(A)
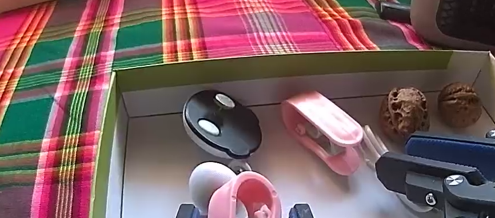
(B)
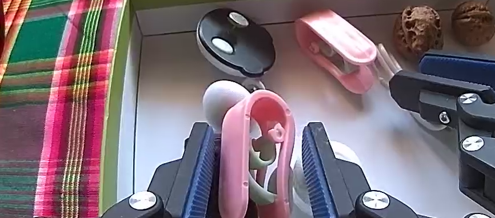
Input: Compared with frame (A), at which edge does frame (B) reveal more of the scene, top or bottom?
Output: bottom
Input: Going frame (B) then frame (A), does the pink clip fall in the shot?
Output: yes
